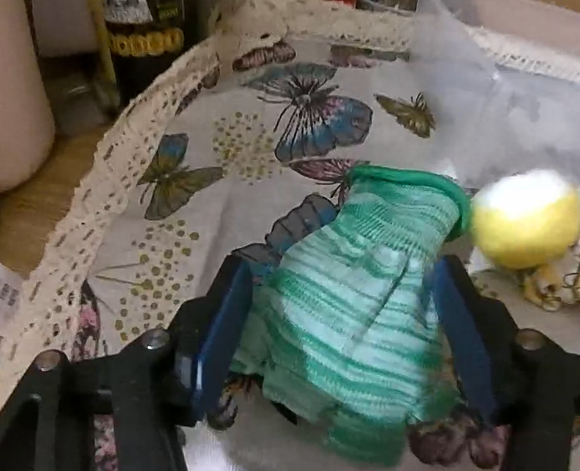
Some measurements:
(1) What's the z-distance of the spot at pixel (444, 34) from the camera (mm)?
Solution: 186 millimetres
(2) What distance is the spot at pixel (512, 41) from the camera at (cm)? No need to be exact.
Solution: 27 centimetres
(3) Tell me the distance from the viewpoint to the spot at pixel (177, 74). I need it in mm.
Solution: 221 millimetres
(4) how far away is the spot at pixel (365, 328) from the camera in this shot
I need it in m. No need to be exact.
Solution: 0.12 metres
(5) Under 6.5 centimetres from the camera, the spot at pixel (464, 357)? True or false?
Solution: False
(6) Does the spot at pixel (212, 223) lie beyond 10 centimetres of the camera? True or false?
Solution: True
